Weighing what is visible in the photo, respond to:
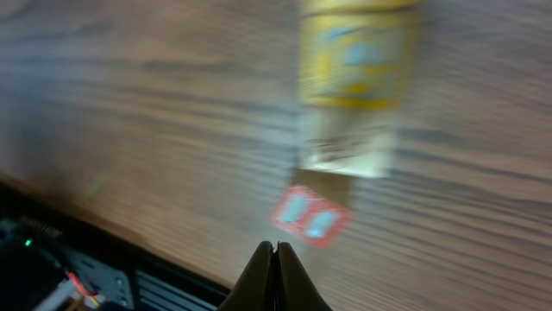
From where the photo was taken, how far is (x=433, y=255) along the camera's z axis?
158mm

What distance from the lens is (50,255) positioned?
26.5cm

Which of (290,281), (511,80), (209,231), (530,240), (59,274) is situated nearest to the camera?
(290,281)

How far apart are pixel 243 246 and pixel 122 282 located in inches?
5.53

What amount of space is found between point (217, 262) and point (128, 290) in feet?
0.348

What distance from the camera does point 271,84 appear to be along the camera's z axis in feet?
0.447

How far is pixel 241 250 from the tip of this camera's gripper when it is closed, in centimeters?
13.0

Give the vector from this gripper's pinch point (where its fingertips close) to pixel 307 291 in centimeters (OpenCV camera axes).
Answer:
(0.8, -0.5, -3.4)

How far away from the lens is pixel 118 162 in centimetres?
20.9

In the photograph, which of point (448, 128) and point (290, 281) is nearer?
point (290, 281)

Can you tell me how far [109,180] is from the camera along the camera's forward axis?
0.226m

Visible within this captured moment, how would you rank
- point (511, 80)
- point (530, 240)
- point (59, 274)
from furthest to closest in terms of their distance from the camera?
point (59, 274) > point (530, 240) > point (511, 80)

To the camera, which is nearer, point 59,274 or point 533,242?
point 533,242

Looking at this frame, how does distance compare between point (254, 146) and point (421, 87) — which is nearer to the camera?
point (421, 87)

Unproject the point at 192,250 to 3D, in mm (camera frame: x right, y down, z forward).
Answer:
(-69, 83, 239)

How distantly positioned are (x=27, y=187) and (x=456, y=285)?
1.241 feet

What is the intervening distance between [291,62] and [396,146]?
62 mm

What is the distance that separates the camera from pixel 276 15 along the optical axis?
11.9 centimetres

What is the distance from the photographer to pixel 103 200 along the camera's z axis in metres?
0.245

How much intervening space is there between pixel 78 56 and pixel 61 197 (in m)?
0.166

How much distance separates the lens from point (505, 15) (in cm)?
9.4

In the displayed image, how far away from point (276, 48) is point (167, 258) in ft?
0.732

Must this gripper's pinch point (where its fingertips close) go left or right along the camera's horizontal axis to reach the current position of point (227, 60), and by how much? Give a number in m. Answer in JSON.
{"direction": "left", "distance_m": 0.023}

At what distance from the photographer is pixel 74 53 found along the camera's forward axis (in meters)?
0.167

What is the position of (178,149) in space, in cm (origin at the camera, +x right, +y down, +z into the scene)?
(-6.1, -0.3, 18.0)

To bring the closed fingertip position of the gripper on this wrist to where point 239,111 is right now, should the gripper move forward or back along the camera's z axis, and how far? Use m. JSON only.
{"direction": "forward", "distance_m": 0.056}

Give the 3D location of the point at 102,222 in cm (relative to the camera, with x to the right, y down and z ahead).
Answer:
(-16.5, 6.5, 26.7)
